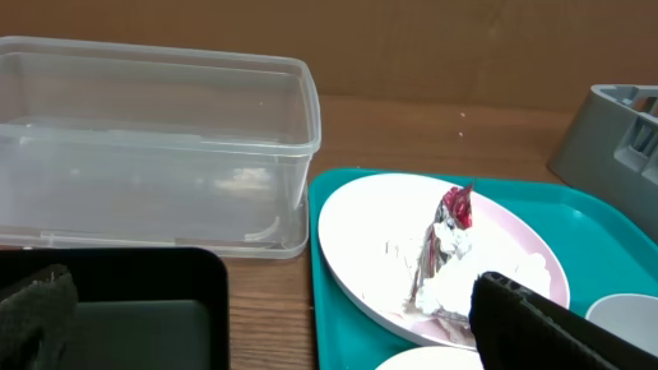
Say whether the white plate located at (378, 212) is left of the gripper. No
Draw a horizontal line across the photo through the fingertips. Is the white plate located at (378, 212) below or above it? Above
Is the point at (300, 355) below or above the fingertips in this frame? Below
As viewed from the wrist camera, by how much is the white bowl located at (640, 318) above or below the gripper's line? Down 5.5 inches
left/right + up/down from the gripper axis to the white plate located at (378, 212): Right 3.6 inches and down 5.9 inches
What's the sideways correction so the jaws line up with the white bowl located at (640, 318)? Right 9.0 inches
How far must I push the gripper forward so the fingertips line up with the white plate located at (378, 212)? ~9.3 inches
